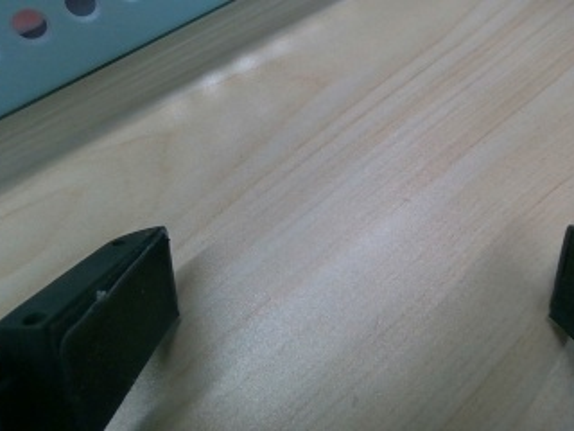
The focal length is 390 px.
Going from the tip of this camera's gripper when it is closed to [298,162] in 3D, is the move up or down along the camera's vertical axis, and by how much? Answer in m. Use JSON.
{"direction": "up", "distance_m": 0.023}

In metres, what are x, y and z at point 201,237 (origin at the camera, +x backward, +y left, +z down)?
(-0.108, 0.023, 0.006)

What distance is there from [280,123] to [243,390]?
3.04 inches

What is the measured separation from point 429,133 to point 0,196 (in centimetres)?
12.7

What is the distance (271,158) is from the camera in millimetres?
118

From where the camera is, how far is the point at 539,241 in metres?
0.099

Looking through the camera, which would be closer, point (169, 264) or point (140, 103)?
point (169, 264)

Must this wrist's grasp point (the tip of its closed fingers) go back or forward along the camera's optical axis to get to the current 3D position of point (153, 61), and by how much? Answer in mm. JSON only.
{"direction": "forward", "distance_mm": 28}

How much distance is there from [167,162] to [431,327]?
0.087m

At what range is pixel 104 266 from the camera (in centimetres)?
6.9

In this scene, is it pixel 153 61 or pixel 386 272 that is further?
pixel 153 61

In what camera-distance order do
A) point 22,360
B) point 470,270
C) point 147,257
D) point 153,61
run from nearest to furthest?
1. point 22,360
2. point 147,257
3. point 470,270
4. point 153,61

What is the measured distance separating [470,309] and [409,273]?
0.056 feet

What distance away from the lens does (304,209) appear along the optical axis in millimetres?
109

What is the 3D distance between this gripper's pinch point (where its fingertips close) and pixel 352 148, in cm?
2.9

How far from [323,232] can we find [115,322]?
5.6cm

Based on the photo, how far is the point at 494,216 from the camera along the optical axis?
0.340ft

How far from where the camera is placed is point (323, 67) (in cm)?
13.3

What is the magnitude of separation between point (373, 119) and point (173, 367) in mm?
90

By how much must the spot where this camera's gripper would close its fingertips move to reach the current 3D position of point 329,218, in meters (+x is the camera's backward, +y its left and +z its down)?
(0.004, 0.009, -0.007)

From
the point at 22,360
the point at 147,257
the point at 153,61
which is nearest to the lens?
the point at 22,360

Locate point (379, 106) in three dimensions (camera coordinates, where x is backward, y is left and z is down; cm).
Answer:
(-12.4, -3.0, -3.5)

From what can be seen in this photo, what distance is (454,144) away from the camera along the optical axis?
0.115 m

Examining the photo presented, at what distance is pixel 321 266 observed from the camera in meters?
0.101

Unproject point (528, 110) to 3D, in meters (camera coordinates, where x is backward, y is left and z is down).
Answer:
(-0.119, -0.078, -0.034)

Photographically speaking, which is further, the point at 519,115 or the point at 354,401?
the point at 519,115

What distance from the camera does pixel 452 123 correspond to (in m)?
0.119
